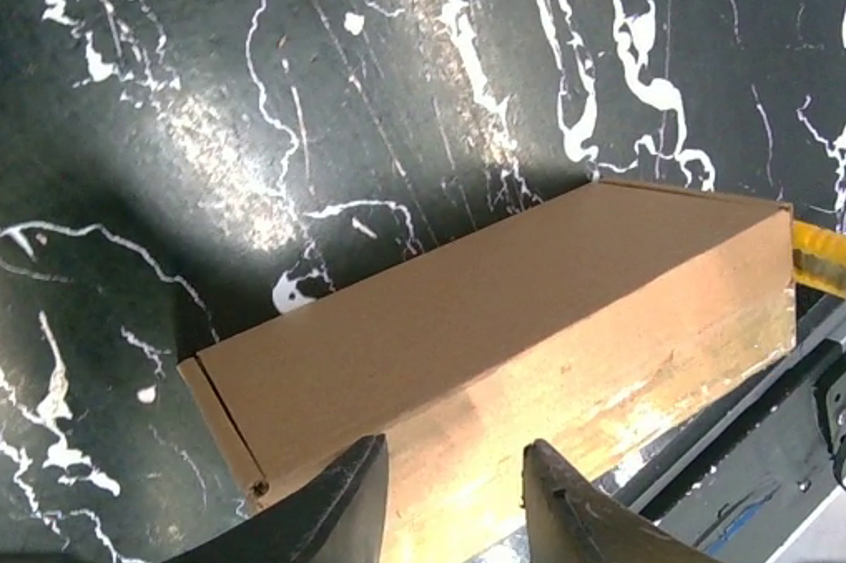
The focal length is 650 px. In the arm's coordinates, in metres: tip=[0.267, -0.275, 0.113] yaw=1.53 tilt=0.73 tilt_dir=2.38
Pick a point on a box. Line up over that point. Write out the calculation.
Box: pixel (582, 323)
Going straight down, the gripper lands at: (432, 434)
Error right in the picture ≈ 0.045 m
Error up in the picture ≈ 0.022 m
Picture right, in the arm's axes = (cos(yaw), sin(yaw)) = (cos(1.53), sin(1.53)) = (0.041, 0.999)
Picture up, in the arm's axes = (-sin(yaw), cos(yaw)) = (-0.999, 0.041)
Move = error right × picture right + error up × picture up = 0.045 × (0.041, 0.999) + 0.022 × (-0.999, 0.041) = (-0.020, 0.046) m
Goal = tip + move = (0.267, -0.275) + (-0.020, 0.046) = (0.247, -0.229) m
Distance to move = √((-0.020)² + 0.046²) = 0.050 m
Lined up already (within 0.02 m)? 0.050 ≥ 0.02, so no
